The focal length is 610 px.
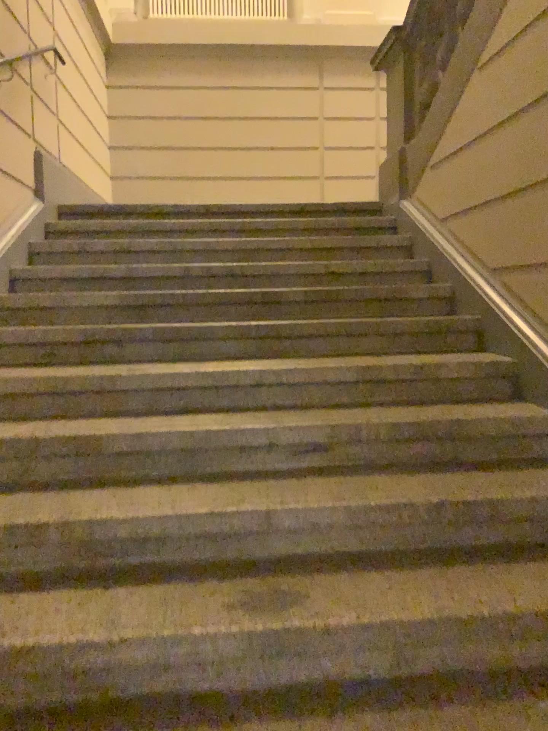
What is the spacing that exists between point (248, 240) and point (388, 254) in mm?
855

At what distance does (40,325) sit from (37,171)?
1.22 m

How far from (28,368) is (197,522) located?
1102 millimetres

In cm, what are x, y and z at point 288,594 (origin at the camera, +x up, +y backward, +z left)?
(-58, -149, -4)

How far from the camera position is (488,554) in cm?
169

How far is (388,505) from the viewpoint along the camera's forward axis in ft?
5.50

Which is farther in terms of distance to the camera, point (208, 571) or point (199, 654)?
point (208, 571)

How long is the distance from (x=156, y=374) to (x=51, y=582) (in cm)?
92

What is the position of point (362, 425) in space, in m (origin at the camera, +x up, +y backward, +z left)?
(-0.23, -2.06, -0.30)

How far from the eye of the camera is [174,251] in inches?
140

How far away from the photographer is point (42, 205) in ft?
12.4

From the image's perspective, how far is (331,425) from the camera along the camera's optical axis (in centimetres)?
206

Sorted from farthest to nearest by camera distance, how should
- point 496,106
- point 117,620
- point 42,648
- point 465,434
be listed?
point 496,106 → point 465,434 → point 117,620 → point 42,648

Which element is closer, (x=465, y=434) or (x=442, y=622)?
(x=442, y=622)

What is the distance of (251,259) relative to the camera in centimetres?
351

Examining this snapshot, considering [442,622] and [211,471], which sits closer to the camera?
[442,622]

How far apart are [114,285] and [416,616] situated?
2.26 meters

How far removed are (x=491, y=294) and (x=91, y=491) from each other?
1768mm

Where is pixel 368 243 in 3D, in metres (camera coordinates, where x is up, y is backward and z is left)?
(0.71, -3.79, -0.59)

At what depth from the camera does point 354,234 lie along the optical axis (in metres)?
3.91

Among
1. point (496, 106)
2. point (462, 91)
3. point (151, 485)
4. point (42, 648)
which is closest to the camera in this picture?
point (42, 648)

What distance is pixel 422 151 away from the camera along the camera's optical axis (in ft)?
11.5

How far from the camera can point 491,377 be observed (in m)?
2.39
